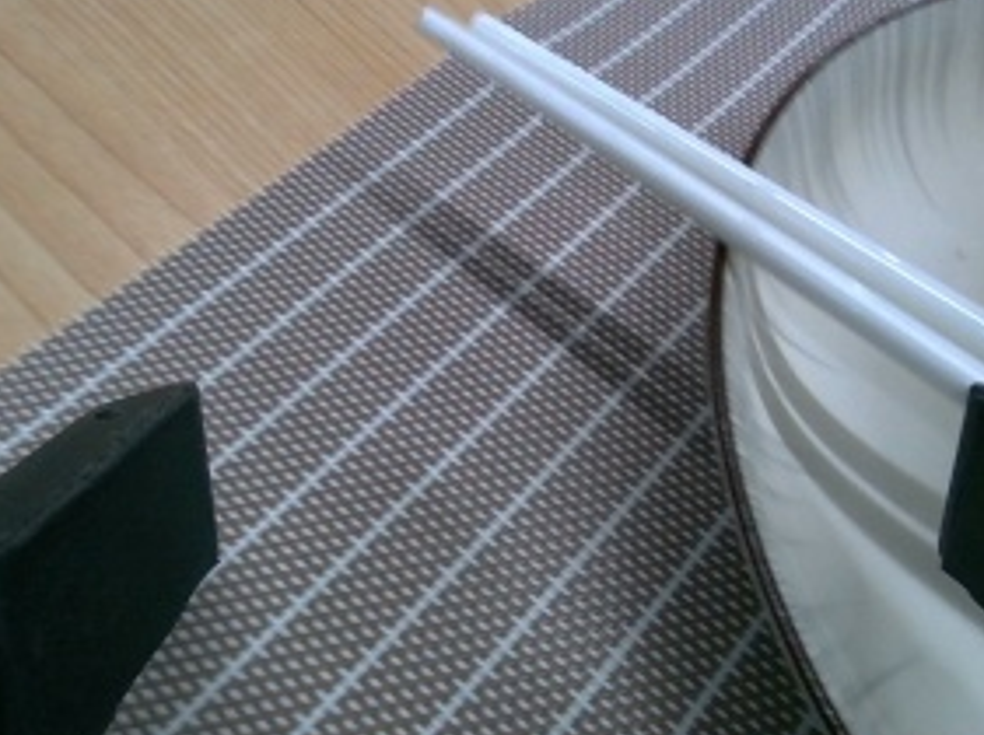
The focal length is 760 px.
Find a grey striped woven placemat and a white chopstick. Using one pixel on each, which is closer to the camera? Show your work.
Grey striped woven placemat: pixel (477, 621), depth ≈ 11.0 cm
White chopstick: pixel (954, 341), depth ≈ 8.5 cm
Depths: 8.5 < 11.0
Closer: white chopstick
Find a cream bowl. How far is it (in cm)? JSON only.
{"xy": [922, 138], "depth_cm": 14.0}
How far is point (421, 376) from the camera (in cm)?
12.8
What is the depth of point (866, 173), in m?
0.135
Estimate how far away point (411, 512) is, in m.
0.117
